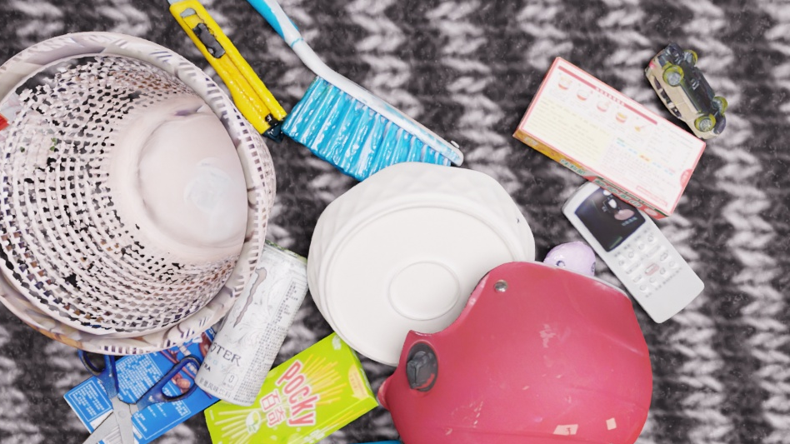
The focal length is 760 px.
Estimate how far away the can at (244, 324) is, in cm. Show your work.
Edge pixels: (290, 250), (219, 399)
Real size ≈ 15.1 cm
Size in pixels = √((290 - 219)² + (399 - 250)²) = 165 px
Depth = focal length × real size / size in pixels = 760 × 15.1 / 165 = 69.6 cm
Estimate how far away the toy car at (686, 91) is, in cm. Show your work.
Edge pixels: (661, 50), (716, 136)
Real size ≈ 9.1 cm
Size in pixels = √((716 - 661)² + (136 - 50)²) = 102 px
Depth = focal length × real size / size in pixels = 760 × 9.1 / 102 = 67.8 cm
